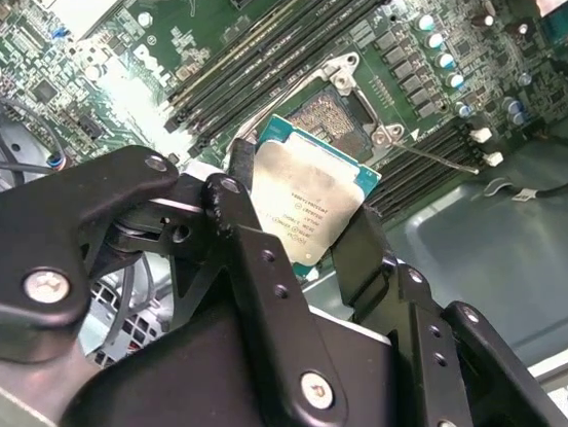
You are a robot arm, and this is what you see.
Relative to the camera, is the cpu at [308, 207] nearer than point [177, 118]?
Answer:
yes
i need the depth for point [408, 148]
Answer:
Somewhere near 276 millimetres.
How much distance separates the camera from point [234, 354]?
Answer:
Close to 69 millimetres.
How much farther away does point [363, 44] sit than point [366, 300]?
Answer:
My estimate is 123 millimetres.
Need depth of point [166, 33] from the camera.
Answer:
Roughly 238 millimetres from the viewpoint.
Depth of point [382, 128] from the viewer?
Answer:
It's roughly 268 millimetres from the lens.
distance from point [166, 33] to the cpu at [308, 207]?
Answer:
159 millimetres or so.
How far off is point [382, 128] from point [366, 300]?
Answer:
Roughly 171 millimetres in a straight line.
